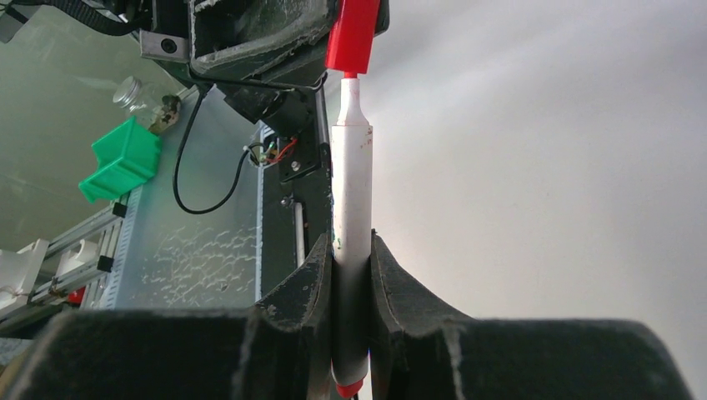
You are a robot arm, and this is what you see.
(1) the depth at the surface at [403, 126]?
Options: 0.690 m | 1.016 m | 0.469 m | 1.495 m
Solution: 0.469 m
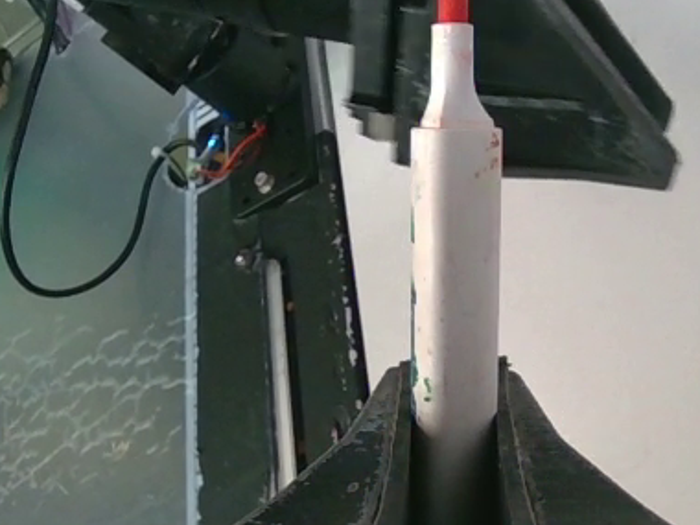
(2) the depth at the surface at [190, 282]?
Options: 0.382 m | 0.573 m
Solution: 0.573 m
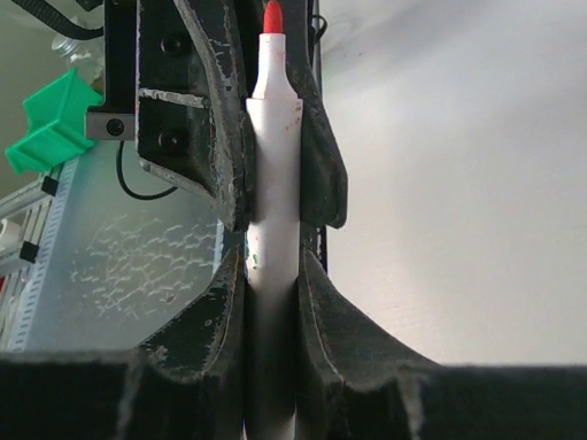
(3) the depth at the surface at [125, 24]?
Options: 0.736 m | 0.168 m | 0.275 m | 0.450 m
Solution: 0.168 m
